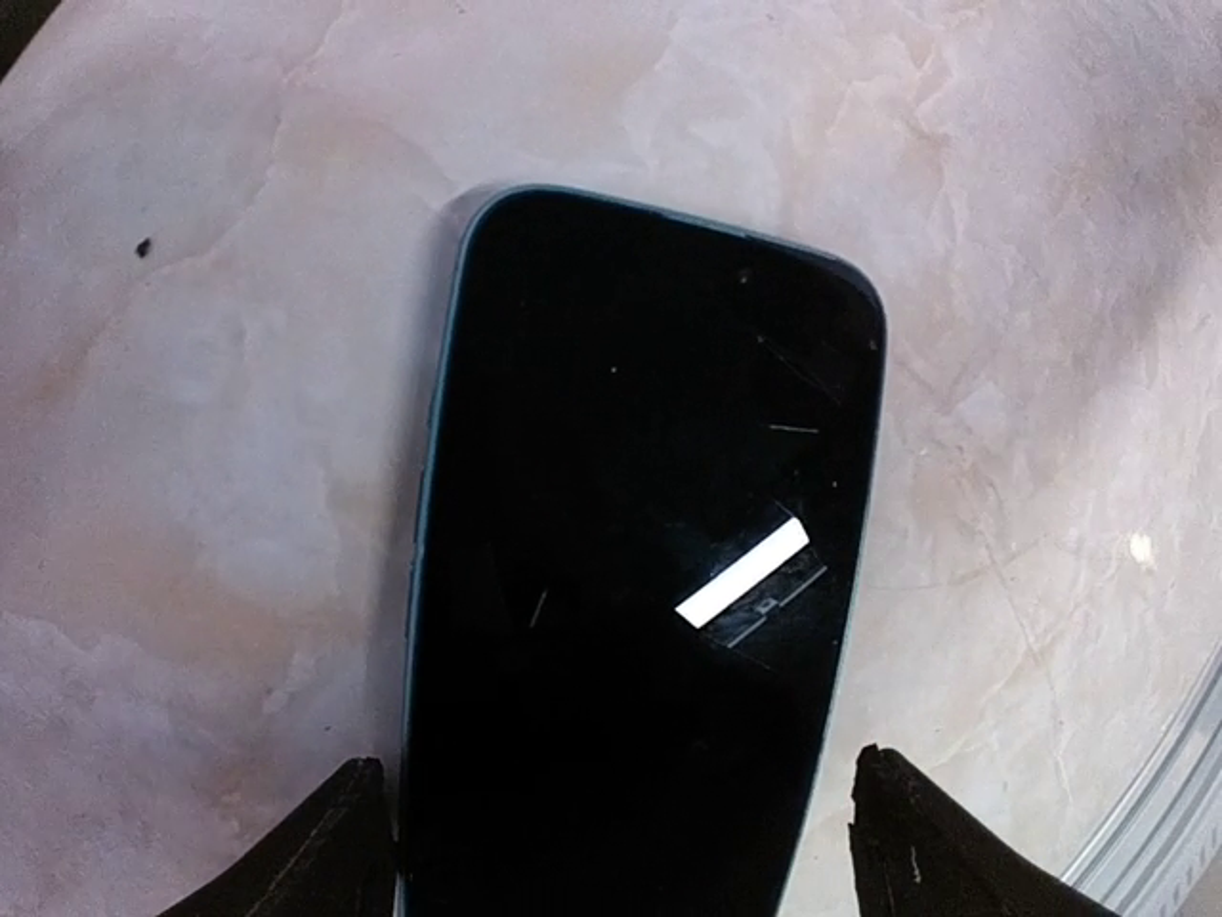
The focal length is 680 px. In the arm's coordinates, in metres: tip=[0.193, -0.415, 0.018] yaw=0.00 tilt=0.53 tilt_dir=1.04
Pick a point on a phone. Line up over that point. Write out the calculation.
Phone: at (659, 390)
Where the gripper would land: (610, 777)
Gap right in the image: about 0.008 m
Gap up in the image: about 0.061 m
Image right, in the arm's axes = (cos(yaw), sin(yaw)) = (cos(0.00), sin(0.00)) = (1.000, 0.000)
Image up, in the arm's axes = (-sin(yaw), cos(yaw)) = (0.000, 1.000)
Move = gap right * image right + gap up * image up = 0.008 * (1.000, 0.000) + 0.061 * (0.000, 1.000) = (0.008, 0.061) m
Goal = tip + move = (0.193, -0.415) + (0.008, 0.061) = (0.201, -0.354) m
Length of the move = sqrt(0.008^2 + 0.061^2) = 0.062 m
Lined up already (within 0.02 m)? 0.062 >= 0.02, so no
